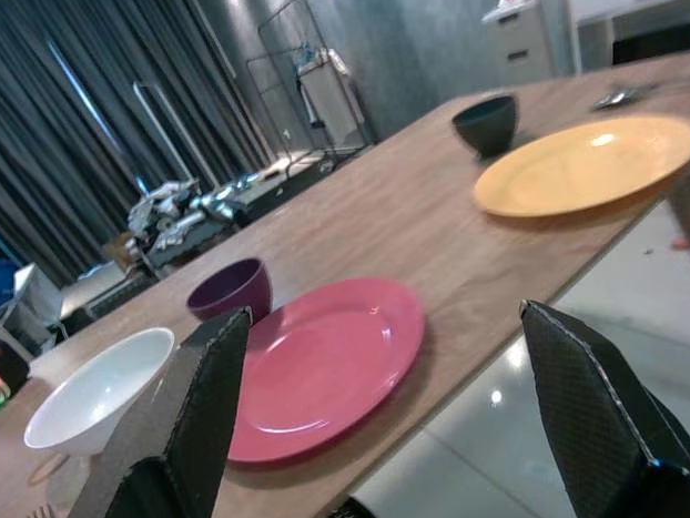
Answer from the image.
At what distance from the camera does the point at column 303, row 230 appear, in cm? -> The range from the camera to the point at column 303, row 230 is 74.5 cm.
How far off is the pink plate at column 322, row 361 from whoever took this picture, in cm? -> The pink plate at column 322, row 361 is at a depth of 38.8 cm.
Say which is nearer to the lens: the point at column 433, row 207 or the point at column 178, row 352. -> Of the point at column 178, row 352 and the point at column 433, row 207, the one nearer the lens is the point at column 178, row 352.
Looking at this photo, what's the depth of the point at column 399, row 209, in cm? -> Measured from the camera, the point at column 399, row 209 is 63.6 cm away.
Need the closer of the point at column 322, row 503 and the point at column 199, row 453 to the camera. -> In this photo, of the point at column 322, row 503 and the point at column 199, row 453, the one closer to the camera is the point at column 199, row 453.
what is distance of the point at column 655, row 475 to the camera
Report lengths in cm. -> The estimated depth of the point at column 655, row 475 from the camera is 6.2 cm.
